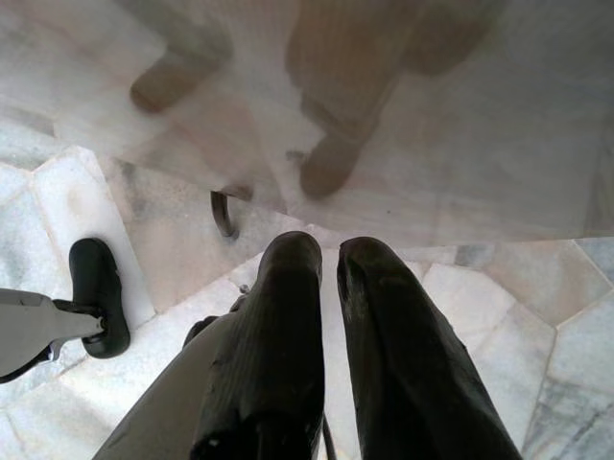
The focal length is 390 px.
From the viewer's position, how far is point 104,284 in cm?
61.0

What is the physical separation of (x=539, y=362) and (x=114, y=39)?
773mm

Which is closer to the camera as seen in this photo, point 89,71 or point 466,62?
point 466,62

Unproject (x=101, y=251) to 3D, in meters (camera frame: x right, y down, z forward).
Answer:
(-0.330, 0.045, 0.621)

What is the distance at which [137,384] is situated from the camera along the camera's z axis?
25.26 inches

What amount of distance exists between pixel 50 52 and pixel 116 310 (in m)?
0.569

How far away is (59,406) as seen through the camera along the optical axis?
0.643 meters

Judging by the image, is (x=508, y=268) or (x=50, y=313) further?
(x=508, y=268)

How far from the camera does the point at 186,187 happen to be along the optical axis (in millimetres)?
625

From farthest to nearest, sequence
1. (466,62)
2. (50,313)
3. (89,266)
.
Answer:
1. (89,266)
2. (50,313)
3. (466,62)

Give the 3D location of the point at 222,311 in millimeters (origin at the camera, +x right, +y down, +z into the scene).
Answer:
(-138, 146, 636)

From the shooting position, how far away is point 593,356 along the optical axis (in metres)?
0.660

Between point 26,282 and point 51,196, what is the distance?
149 mm

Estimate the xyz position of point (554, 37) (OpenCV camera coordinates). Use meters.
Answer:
(0.045, -0.033, 0.069)

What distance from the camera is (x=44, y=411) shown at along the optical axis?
64.4 cm

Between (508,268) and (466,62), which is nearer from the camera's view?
(466,62)

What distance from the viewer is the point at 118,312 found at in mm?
622

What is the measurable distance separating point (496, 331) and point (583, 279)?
172 mm

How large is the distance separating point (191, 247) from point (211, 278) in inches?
2.36

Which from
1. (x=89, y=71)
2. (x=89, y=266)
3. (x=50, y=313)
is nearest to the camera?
(x=89, y=71)

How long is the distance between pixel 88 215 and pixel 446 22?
67.6 centimetres

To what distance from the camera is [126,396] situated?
64.2 cm

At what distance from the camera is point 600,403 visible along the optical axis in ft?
2.179
